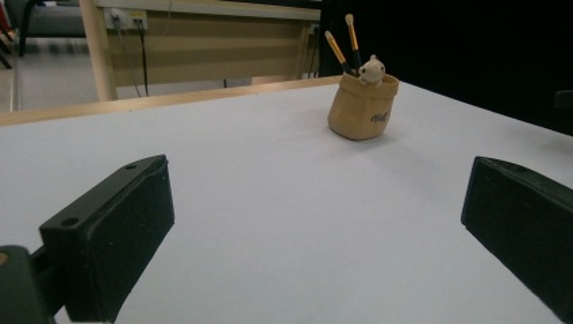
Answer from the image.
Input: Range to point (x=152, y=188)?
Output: 8.0 centimetres
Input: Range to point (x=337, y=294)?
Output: 18.5 centimetres
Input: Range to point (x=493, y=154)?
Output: 40.3 centimetres
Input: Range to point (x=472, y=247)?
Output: 23.8 centimetres
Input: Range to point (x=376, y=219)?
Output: 25.5 centimetres
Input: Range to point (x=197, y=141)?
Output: 33.6 centimetres
